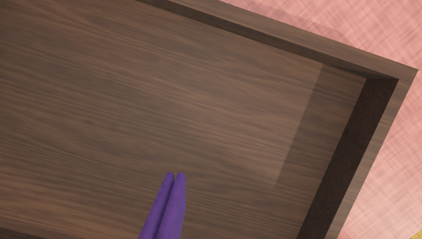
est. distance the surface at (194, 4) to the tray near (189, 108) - 55 mm.
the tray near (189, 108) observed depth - 130 mm.
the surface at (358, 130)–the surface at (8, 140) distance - 204 mm.
